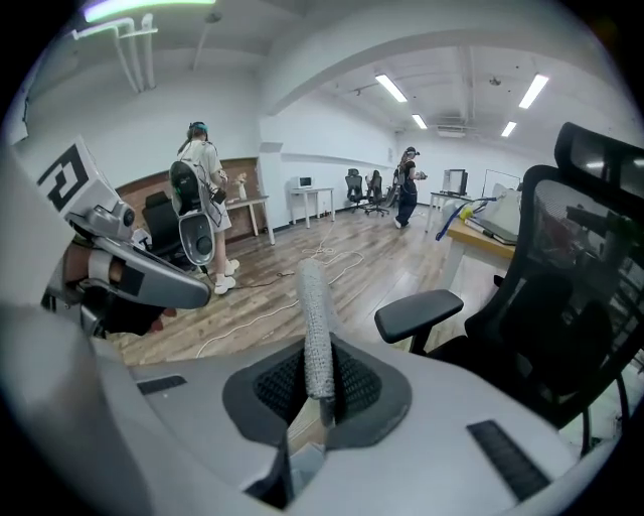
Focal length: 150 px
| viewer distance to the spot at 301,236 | 8.4 feet |
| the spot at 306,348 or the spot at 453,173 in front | the spot at 306,348 |
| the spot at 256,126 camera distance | 6.2 feet |
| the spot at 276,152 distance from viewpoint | 7.7 feet |
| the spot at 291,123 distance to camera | 7.5 feet |
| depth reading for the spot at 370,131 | 12.1 feet |
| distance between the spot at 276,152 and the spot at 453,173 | 10.7 feet |
